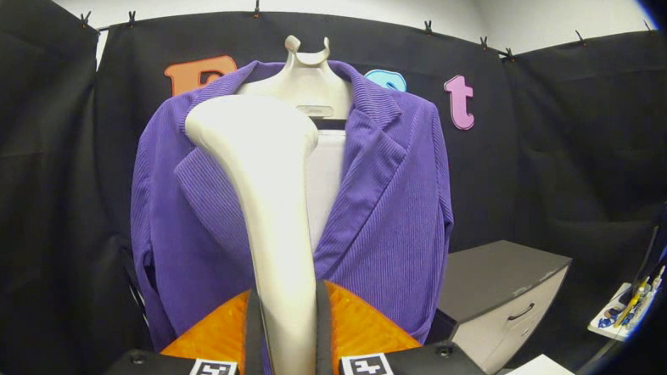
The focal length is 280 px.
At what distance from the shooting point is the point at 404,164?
14.73 inches

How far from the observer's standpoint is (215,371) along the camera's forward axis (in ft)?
0.193

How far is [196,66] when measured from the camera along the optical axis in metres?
0.920

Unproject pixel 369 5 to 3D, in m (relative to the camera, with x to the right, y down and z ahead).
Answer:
(0.287, -1.311, 1.398)

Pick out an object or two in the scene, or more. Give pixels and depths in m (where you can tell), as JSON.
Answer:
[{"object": "purple jacket", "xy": [386, 232], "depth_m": 0.367}, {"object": "black cloth wall", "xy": [21, 198]}, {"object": "garment steamer", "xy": [267, 198], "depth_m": 0.131}, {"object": "grey drawer cabinet", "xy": [501, 299], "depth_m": 0.480}, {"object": "pale hanger form", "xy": [308, 81]}, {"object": "white panel", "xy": [327, 172], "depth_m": 0.352}]

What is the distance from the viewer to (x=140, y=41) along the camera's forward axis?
0.834 m

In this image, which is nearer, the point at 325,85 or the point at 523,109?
the point at 325,85

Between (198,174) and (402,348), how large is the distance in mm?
279

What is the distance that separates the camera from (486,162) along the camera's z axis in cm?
128.9

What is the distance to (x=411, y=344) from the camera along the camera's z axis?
0.083 meters

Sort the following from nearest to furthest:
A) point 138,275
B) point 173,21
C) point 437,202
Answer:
point 138,275, point 437,202, point 173,21

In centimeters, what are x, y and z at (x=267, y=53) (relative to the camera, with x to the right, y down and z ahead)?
(-25.3, -63.4, 99.4)

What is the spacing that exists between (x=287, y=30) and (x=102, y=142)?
950 mm

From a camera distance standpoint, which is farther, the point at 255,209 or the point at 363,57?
the point at 363,57

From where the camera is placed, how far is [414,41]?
3.851 ft

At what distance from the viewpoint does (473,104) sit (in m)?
1.265

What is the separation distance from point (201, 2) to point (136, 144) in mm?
988

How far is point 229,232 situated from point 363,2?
5.918 ft
